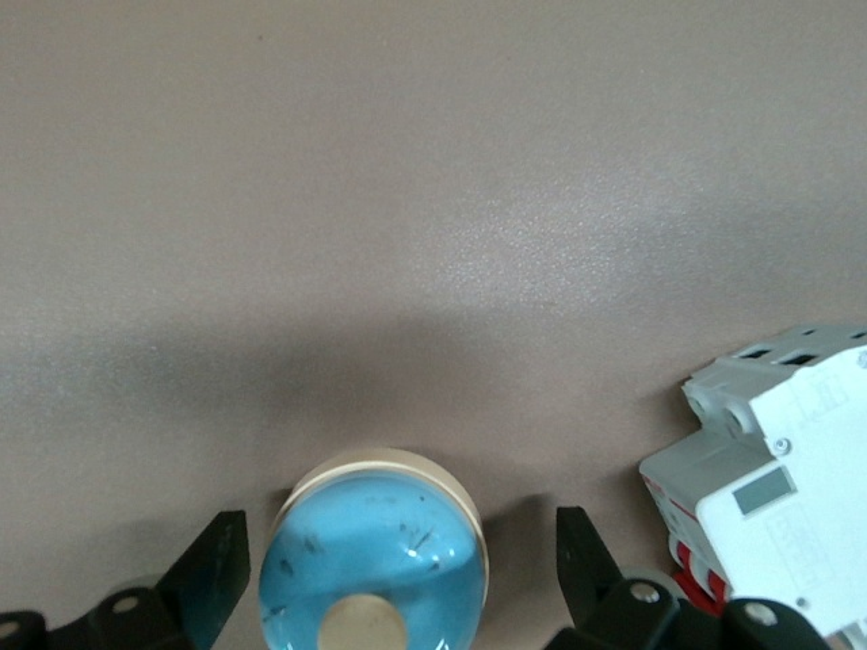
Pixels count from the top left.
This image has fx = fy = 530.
How much should the claw move across and up or down to aim at the white breaker at column 780, row 496 in cm? 9.1 cm to the right; 2.5 cm up
How distant is the blue bell at column 377, row 555 from the gripper fingertips in cm? around 4.4 cm
How far into the scene is the white breaker at column 780, row 496, counting from the camera in cm? around 12.1 cm
